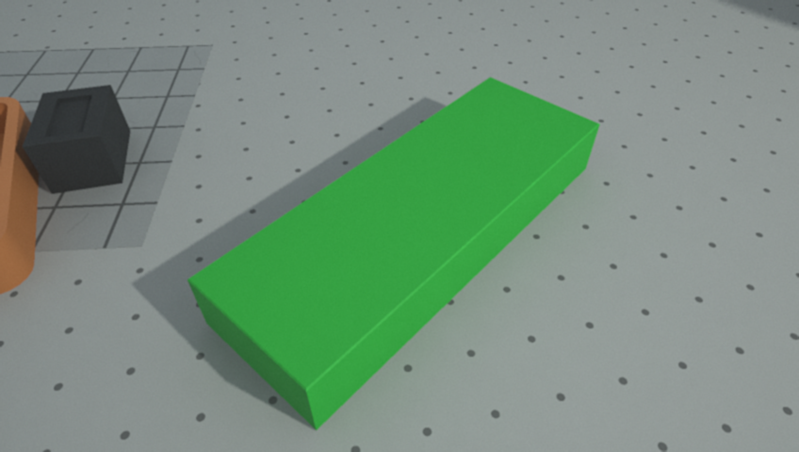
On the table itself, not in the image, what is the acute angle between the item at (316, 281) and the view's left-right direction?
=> approximately 48°
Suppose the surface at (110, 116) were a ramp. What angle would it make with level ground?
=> approximately 90°
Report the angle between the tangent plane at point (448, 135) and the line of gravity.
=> approximately 90°
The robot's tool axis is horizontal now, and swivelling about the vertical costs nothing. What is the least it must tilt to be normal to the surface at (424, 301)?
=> approximately 0°
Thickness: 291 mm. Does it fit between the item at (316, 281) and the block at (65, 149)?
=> no
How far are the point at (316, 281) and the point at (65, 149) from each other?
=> approximately 208 mm
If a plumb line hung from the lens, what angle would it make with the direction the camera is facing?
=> approximately 44°
